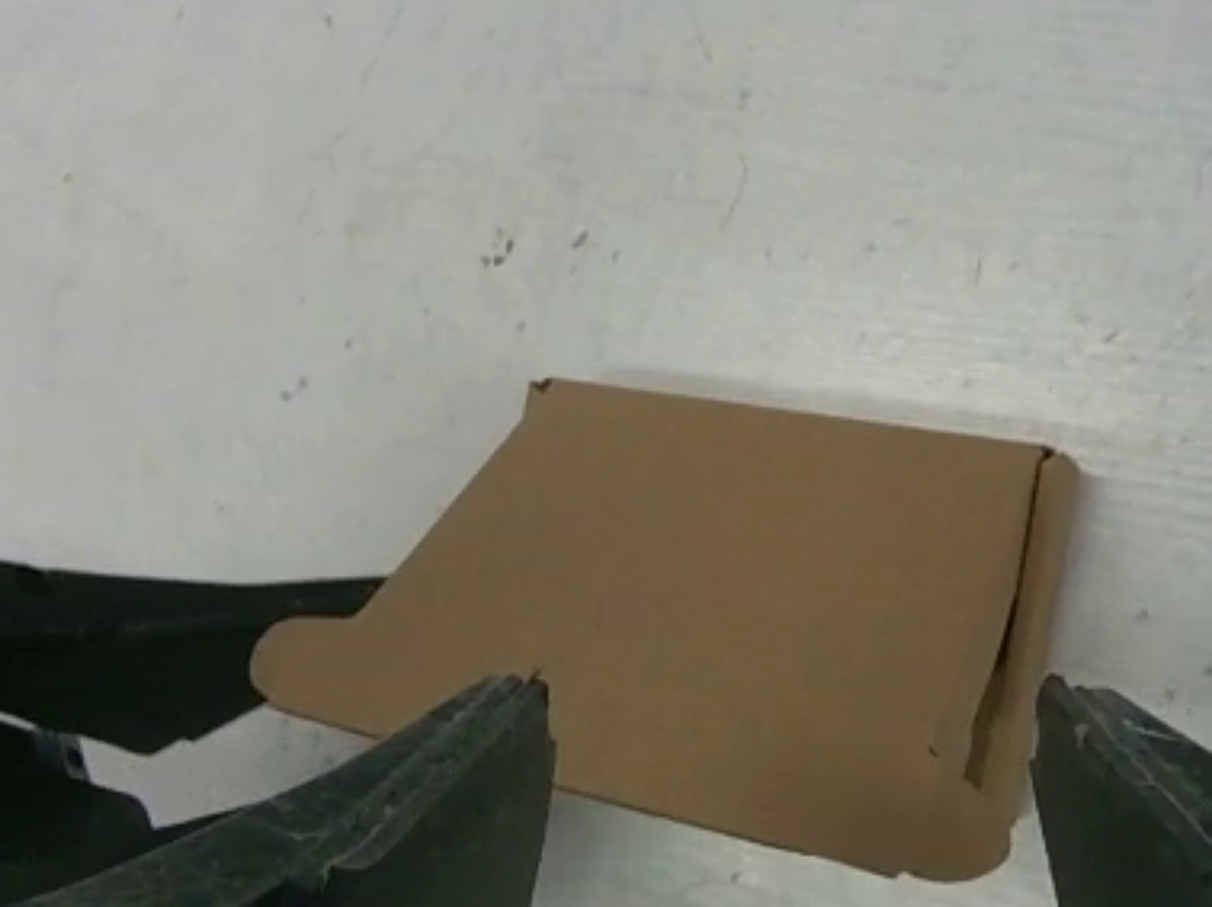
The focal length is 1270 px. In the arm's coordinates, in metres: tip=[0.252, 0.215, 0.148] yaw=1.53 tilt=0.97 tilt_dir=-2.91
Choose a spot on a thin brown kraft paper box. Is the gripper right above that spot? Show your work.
Thin brown kraft paper box: at (777, 610)
Where the gripper would land: (962, 602)
Error right in the picture ≈ -0.034 m
Error up in the picture ≈ -0.001 m
Picture right, in the arm's axes = (cos(yaw), sin(yaw)) = (cos(1.53), sin(1.53)) = (0.041, 0.999)
Picture up, in the arm's axes = (-sin(yaw), cos(yaw)) = (-0.999, 0.041)
Move = error right * picture right + error up * picture up = -0.034 * (0.041, 0.999) + (-0.001) * (-0.999, 0.041) = (0.000, -0.034) m
Target = tip + move = (0.252, 0.215) + (0.000, -0.034) = (0.252, 0.181) m
Distance to move = sqrt(0.000^2 + (-0.034)^2) = 0.034 m
Lined up (within 0.02 m)? 0.034 >= 0.02, so no
